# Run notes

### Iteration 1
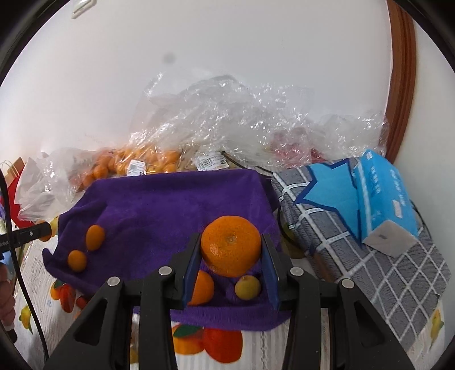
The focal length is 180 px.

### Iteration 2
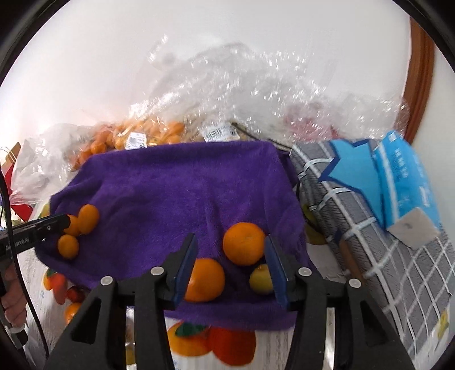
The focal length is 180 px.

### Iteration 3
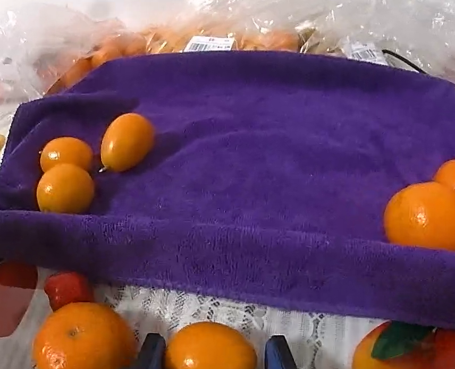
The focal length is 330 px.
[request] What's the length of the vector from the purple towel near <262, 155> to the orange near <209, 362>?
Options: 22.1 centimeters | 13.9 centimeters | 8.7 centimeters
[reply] 13.9 centimeters
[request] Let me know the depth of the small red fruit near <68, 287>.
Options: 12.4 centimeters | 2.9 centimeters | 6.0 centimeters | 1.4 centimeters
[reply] 12.4 centimeters
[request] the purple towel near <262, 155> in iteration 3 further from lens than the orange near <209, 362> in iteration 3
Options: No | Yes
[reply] Yes
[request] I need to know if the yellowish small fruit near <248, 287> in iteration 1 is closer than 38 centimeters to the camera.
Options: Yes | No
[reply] Yes
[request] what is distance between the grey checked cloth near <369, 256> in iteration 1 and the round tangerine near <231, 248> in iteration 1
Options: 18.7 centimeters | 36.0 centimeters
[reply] 18.7 centimeters
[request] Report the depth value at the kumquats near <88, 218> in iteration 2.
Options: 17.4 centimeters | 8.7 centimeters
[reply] 17.4 centimeters
